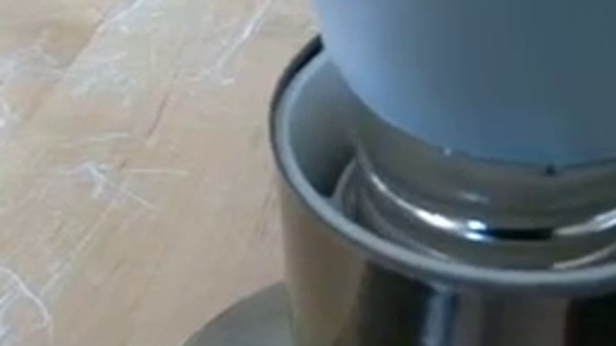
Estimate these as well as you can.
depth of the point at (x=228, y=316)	5.8 in.
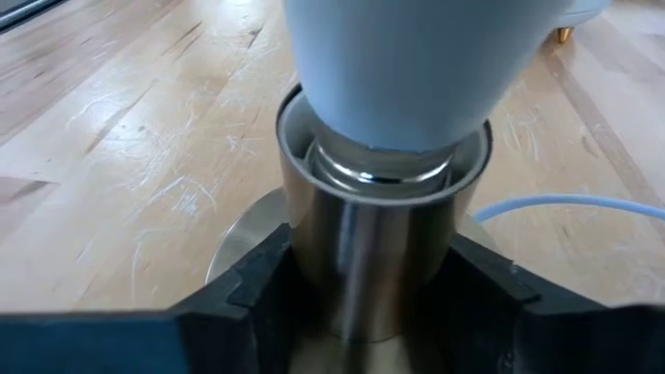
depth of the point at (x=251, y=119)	7.5 in.
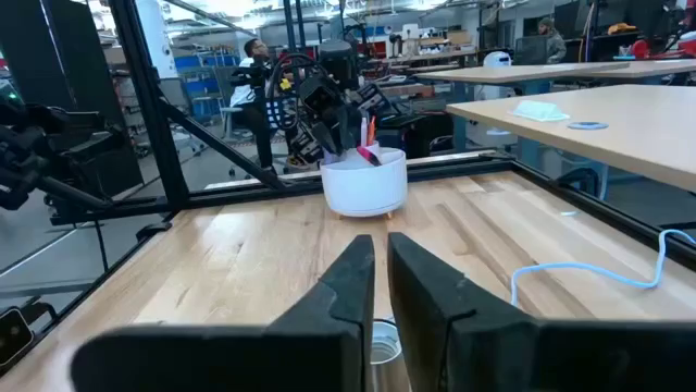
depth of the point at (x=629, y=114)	33.0 in.
